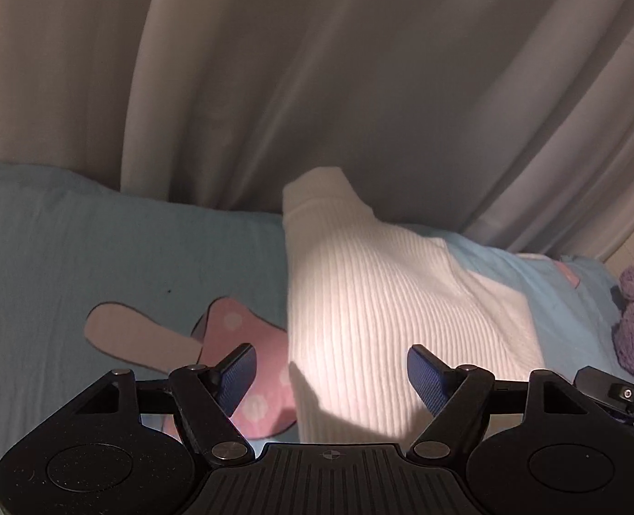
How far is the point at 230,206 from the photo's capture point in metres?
0.411

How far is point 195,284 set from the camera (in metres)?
0.249

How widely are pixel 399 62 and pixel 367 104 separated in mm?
59

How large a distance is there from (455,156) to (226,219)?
296 millimetres

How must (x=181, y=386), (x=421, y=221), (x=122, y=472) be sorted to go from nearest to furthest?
(x=122, y=472)
(x=181, y=386)
(x=421, y=221)

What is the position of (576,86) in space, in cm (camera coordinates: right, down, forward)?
(34.1, -23.0, 31.2)

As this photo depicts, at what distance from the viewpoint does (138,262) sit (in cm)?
24.3

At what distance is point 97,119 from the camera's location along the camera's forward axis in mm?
274

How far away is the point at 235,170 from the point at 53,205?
20.6cm

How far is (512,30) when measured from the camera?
0.266 metres

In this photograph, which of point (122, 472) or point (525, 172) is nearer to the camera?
point (122, 472)

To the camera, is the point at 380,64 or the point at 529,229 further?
the point at 529,229

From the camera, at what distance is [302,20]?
0.827 feet

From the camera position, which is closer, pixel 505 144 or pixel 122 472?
pixel 122 472

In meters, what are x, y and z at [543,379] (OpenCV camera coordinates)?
(0.066, 0.035, 0.079)

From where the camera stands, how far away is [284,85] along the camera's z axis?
0.303 meters

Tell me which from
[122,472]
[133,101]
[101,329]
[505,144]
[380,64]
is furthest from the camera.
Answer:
[505,144]

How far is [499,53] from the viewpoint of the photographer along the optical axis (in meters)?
0.290

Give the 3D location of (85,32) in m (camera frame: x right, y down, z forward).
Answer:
(-0.207, -0.201, 0.201)

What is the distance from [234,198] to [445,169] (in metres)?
0.274

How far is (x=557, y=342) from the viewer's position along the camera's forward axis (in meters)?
0.333

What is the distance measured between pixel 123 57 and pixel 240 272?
227 mm

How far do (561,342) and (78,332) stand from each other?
48.9cm
